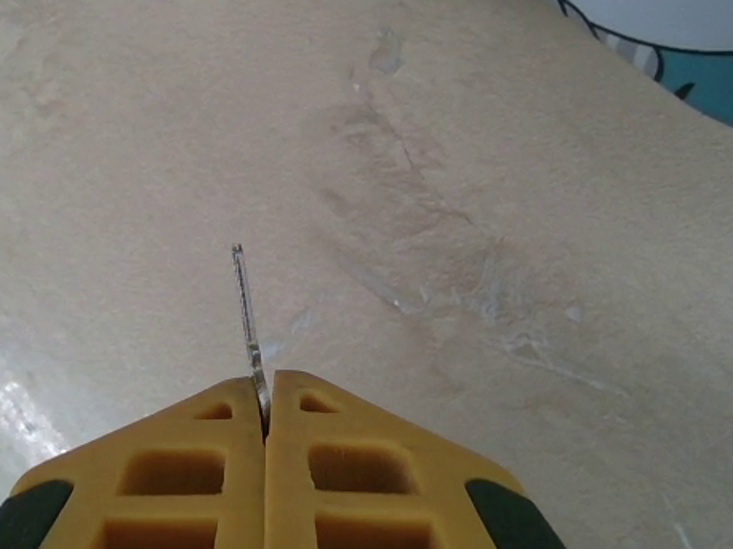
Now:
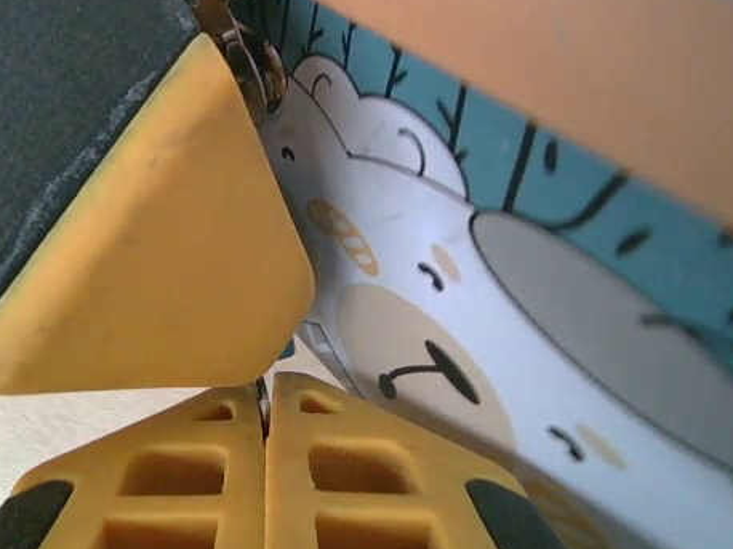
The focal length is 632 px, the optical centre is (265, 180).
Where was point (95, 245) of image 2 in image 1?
out of view
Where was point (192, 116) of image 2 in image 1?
out of view
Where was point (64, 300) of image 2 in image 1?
out of view
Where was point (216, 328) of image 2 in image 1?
out of view
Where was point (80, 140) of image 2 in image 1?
out of view
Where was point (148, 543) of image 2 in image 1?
on the gripper
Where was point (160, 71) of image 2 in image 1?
out of view
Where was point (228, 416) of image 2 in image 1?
on the gripper
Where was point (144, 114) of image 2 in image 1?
out of view
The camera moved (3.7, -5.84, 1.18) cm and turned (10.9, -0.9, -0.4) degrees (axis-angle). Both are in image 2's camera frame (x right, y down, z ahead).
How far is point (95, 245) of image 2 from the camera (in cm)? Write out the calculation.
In image 1: out of view, so can't triangulate
Depth ≈ 5.5 cm
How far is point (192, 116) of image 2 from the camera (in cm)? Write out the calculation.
In image 1: out of view, so can't triangulate
Depth ≈ 5.7 cm
